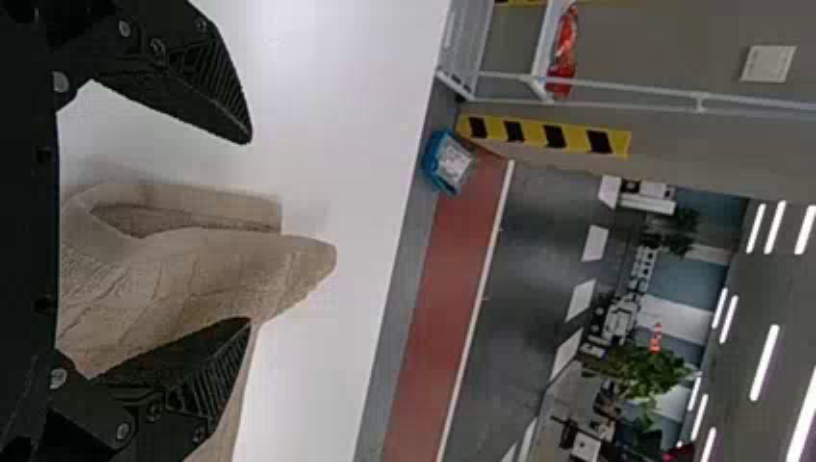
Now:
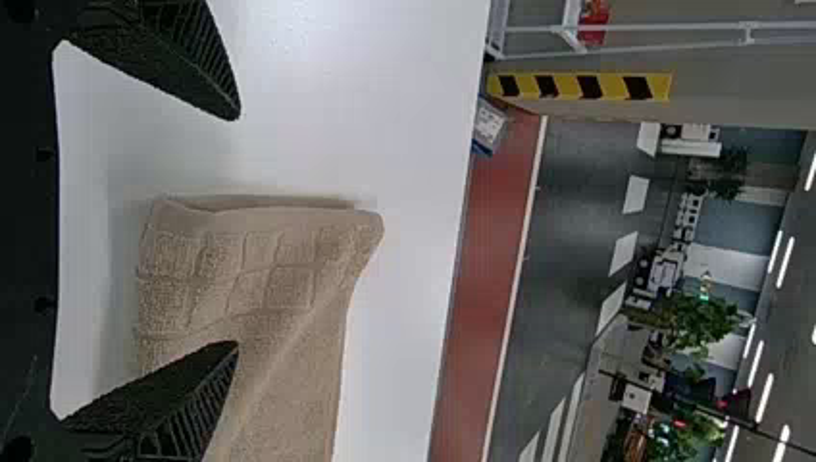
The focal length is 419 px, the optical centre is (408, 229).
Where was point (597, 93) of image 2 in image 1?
[561, 143]
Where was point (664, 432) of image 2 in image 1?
out of view
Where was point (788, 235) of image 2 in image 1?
[732, 293]
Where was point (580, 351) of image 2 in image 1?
[533, 396]
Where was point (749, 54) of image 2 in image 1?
[702, 122]
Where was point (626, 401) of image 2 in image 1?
[576, 449]
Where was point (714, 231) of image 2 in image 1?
[666, 285]
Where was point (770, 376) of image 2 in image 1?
[712, 430]
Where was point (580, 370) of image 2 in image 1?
[532, 416]
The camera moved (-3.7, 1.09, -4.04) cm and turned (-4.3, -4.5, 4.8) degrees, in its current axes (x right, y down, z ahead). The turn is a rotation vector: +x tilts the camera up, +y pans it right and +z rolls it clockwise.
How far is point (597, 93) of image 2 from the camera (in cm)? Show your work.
Same point in image 1: (561, 143)
Lens distortion: small
With the camera's turn undone = (561, 143) rotated by (4.3, 4.5, -4.8) degrees = (593, 92)
Parallax in x = 593 - 597 = -4 px, too small to triangulate
Depth by eye ~ 179.0 cm
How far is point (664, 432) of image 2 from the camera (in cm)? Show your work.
Same point in image 1: out of view, so can't triangulate
Depth by eye ~ 1062.7 cm
